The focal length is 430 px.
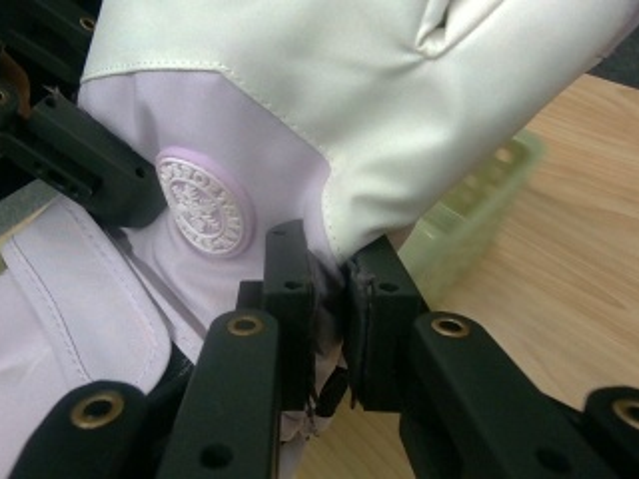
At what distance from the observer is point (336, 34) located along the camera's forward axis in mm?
84

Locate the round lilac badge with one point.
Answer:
(204,204)

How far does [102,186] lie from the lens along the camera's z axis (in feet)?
0.31

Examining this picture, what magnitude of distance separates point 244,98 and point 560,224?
28.7cm

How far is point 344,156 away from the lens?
0.09 m

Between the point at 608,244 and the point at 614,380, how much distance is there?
0.09 m

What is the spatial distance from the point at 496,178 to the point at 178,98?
22.6cm

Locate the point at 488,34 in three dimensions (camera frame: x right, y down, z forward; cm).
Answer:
(3.0, -3.7, 8.2)

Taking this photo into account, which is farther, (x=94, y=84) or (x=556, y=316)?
(x=556, y=316)

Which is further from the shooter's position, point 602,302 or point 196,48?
point 602,302

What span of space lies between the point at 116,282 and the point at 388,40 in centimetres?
9.8

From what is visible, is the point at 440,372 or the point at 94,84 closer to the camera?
the point at 440,372

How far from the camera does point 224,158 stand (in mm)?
91

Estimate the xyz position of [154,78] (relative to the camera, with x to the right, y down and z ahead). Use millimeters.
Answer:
(-35, -34, 89)

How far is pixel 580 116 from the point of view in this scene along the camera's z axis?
1.206 ft

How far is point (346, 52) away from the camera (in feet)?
0.28

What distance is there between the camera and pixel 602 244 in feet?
0.98

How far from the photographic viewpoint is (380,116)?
0.289ft
